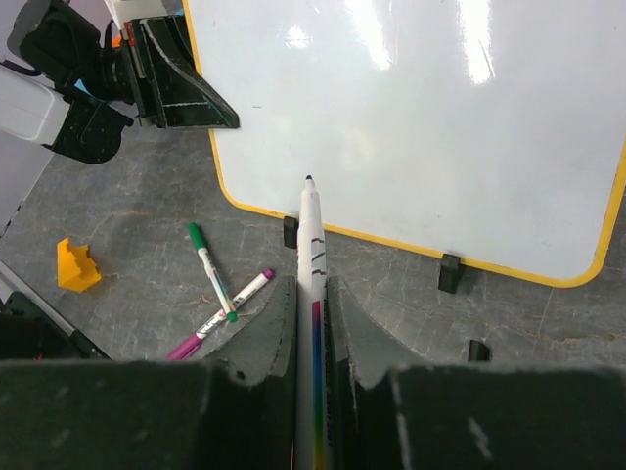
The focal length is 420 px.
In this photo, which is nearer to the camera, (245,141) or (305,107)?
(305,107)

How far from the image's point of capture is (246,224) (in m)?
0.46

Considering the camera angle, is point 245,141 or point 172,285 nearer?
point 245,141

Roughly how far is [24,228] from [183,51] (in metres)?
0.44

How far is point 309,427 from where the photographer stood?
3.70 inches

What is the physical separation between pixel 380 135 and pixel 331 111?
45 mm

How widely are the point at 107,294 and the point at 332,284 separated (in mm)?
468

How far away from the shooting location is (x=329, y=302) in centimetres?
11.7

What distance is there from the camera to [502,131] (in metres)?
0.27

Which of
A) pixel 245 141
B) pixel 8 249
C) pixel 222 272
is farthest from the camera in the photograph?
pixel 8 249

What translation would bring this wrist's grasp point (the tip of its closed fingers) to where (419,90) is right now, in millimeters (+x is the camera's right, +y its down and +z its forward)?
(72, -117, 139)

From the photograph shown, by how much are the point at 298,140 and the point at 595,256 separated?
0.24m

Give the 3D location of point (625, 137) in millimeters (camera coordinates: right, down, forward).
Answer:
(172, -54, 227)

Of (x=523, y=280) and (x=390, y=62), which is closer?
(x=390, y=62)

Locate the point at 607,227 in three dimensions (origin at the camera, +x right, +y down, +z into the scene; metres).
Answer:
(0.178, -0.004, 0.250)

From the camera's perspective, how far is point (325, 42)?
310 millimetres

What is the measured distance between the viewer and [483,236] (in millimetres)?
310

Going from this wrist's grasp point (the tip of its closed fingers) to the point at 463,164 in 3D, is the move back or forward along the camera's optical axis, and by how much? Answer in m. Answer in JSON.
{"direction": "forward", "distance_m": 0.146}

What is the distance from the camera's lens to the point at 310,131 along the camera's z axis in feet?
1.16

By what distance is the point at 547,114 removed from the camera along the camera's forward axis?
25.1 cm

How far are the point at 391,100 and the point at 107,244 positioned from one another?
42.5cm

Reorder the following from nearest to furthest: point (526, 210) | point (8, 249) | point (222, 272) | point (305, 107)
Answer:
point (526, 210) → point (305, 107) → point (222, 272) → point (8, 249)

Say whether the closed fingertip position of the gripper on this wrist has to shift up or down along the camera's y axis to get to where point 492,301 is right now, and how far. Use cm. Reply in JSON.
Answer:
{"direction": "down", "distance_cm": 3.3}

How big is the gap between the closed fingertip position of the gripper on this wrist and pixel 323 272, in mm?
12

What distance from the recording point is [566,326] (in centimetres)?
29.6

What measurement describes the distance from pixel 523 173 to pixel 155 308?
0.39m

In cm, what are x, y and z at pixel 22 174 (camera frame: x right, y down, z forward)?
(-50.3, -10.4, 73.2)
